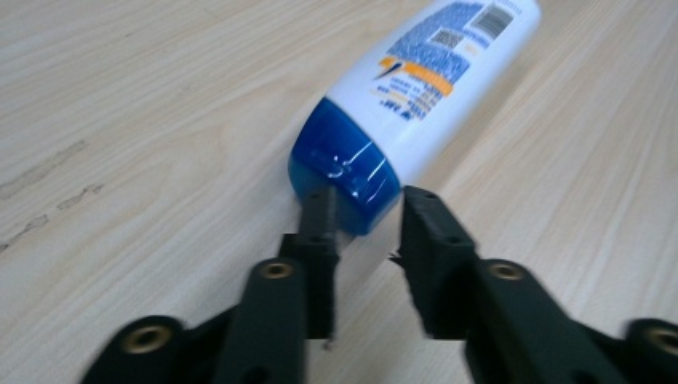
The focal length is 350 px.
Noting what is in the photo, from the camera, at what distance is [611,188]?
173 millimetres

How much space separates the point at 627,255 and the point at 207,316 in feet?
0.599

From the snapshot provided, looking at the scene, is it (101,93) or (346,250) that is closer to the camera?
(346,250)

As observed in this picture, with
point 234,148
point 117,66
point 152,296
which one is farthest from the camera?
point 117,66

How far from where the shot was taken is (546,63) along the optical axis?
21.7cm

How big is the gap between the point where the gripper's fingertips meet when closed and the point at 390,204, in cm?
2.5

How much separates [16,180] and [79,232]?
42 mm

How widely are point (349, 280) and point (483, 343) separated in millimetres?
77

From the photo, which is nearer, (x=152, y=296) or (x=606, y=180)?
(x=152, y=296)

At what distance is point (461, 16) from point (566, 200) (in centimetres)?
10.4

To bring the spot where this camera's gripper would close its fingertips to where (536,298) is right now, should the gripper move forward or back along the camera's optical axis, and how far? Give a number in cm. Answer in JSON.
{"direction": "back", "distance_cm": 5.1}

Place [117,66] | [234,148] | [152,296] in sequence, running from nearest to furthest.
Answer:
[152,296] → [234,148] → [117,66]

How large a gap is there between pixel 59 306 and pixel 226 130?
0.322 feet

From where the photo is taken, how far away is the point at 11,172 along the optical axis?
15.3 cm

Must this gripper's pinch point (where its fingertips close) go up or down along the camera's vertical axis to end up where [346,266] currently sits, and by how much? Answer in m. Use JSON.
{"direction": "down", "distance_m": 0.023}

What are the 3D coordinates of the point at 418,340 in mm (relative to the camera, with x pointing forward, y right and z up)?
(132, 30, -56)

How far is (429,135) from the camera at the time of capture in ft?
0.464

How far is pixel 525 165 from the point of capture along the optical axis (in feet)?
0.578

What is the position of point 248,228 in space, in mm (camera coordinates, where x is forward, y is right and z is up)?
(149, -39, -15)

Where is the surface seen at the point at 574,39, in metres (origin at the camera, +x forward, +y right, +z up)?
(0.232, 0.159, 0.103)

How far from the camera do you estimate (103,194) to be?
0.151 meters

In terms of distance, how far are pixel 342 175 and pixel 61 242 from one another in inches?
4.62

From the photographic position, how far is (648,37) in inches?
9.36

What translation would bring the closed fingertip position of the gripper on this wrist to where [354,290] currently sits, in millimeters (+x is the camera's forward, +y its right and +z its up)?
(26, -4, -32)

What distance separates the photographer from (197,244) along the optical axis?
5.65 inches

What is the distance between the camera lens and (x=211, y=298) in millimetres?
133

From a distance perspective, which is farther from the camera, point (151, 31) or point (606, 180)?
point (151, 31)
